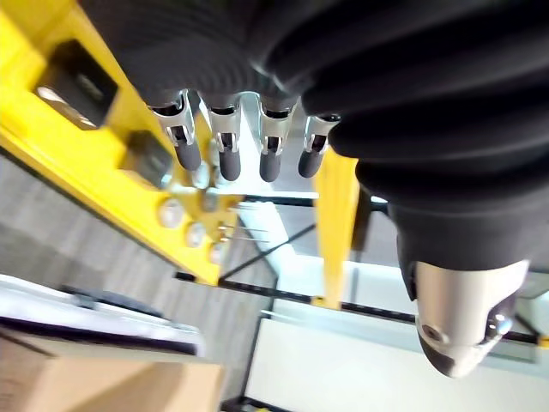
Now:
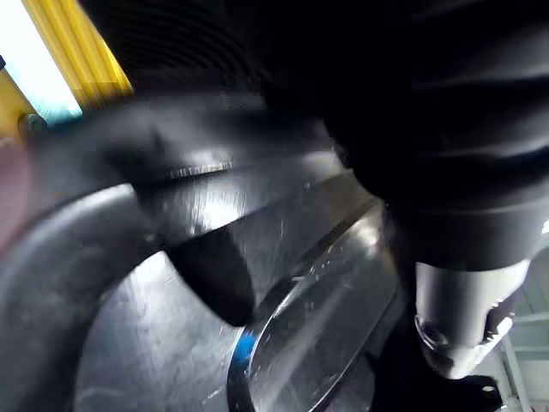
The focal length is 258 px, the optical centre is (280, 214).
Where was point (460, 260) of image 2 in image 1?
on the gripper
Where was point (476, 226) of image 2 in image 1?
on the gripper
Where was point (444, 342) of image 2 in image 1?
on the gripper
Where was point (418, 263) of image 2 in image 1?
on the gripper
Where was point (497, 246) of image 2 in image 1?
on the gripper
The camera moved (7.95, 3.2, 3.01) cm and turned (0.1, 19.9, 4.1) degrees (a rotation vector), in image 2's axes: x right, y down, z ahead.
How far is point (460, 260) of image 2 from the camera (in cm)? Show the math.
Same point in image 1: it moves with the camera, so can't triangulate
Depth ≈ 7.7 cm
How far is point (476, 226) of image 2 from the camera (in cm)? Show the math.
Same point in image 1: it moves with the camera, so can't triangulate
Depth ≈ 6.6 cm
